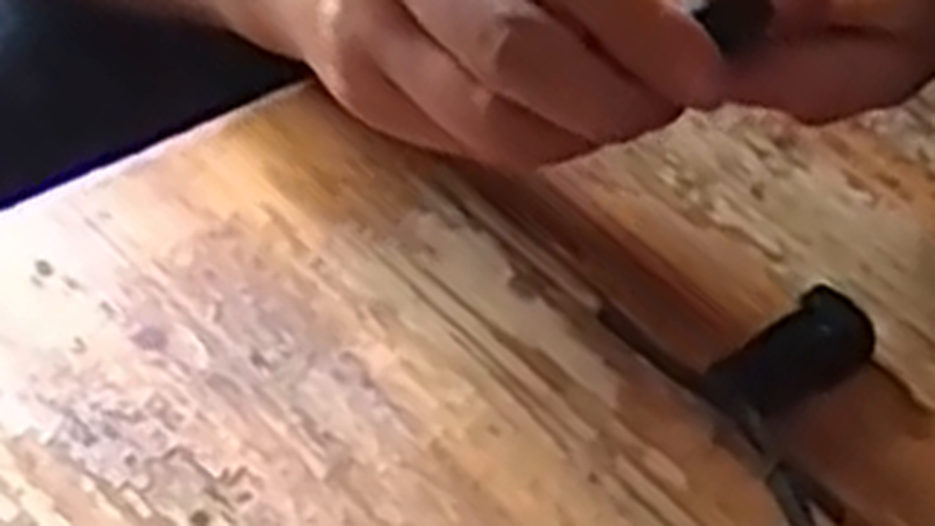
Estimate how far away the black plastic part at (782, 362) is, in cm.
44.3
